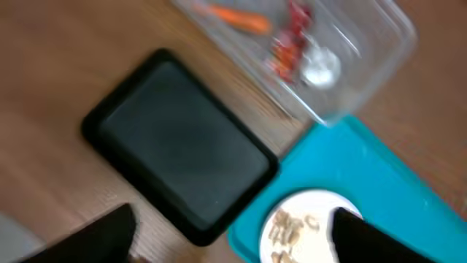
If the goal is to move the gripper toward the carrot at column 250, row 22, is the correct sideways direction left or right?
right
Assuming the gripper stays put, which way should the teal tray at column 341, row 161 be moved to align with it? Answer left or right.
left
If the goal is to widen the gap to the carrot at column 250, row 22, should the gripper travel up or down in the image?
down
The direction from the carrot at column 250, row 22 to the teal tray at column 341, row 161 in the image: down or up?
down
